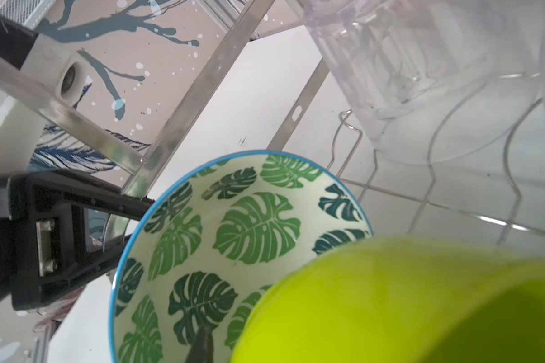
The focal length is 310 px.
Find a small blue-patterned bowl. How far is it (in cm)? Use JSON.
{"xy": [247, 219], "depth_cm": 16.3}
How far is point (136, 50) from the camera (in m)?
0.63
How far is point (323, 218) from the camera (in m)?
0.15
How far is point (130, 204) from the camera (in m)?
0.18
